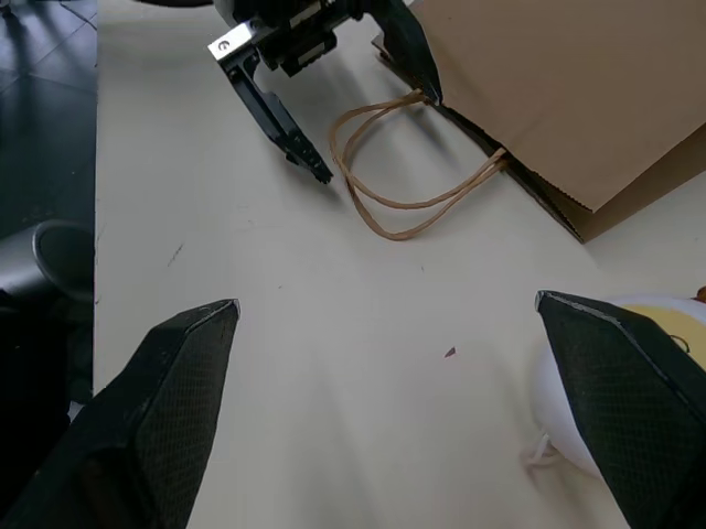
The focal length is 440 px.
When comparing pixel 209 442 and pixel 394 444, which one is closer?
pixel 209 442

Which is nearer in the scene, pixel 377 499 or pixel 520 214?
pixel 377 499

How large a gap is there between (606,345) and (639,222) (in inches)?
7.09

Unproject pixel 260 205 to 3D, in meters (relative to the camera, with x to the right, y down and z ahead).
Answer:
(-0.047, -0.032, 0.235)

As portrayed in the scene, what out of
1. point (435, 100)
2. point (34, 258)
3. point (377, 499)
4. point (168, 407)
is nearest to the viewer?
point (168, 407)

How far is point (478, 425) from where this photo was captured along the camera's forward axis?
0.175 m

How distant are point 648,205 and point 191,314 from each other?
237mm

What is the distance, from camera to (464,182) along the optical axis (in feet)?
0.773

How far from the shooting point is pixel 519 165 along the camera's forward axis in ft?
0.811

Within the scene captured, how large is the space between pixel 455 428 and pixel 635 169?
14.5 cm

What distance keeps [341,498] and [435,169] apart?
0.173m

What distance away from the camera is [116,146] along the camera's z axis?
0.851ft

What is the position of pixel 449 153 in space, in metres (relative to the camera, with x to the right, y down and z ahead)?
(0.059, -0.065, 0.252)

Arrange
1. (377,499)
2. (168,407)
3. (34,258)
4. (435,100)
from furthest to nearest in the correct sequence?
(34,258) → (435,100) → (377,499) → (168,407)

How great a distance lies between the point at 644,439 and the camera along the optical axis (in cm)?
6.7

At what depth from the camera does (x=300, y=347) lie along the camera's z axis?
196mm

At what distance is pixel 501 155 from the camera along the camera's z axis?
24.4cm

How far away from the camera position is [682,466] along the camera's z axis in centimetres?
6.0

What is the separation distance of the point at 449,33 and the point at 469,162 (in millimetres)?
88

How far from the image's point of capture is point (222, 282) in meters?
0.214

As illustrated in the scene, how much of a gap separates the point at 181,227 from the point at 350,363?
0.380ft

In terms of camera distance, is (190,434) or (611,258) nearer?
(190,434)

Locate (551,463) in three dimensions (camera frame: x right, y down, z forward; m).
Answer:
(0.079, 0.077, 0.166)
